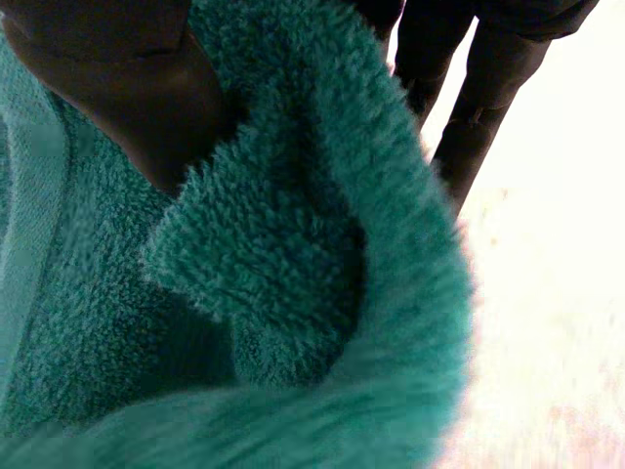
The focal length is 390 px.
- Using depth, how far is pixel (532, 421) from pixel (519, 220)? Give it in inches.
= 10.6
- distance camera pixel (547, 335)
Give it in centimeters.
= 52.3
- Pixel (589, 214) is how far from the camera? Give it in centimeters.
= 55.3
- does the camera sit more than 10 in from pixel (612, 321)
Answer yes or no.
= Yes
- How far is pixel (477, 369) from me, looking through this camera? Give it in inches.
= 19.8
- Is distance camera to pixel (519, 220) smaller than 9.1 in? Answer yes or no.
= No
